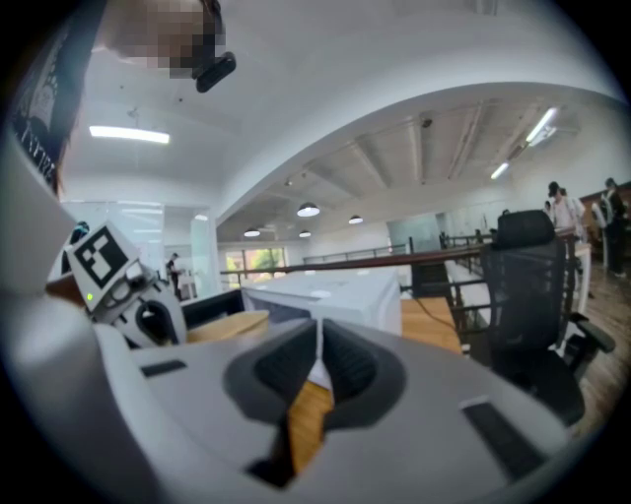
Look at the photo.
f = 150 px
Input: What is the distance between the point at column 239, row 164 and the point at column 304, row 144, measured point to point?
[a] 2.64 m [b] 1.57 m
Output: [b]
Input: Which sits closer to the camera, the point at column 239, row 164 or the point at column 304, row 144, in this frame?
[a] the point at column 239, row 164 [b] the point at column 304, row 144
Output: [b]
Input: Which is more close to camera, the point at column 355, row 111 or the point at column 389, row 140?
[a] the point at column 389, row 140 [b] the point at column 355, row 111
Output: [b]
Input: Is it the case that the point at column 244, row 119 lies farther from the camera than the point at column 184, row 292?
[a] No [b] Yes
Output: [a]
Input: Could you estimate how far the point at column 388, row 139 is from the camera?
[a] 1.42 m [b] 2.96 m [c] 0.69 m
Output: [b]
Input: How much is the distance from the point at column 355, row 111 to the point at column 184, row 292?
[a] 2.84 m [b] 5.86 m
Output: [b]
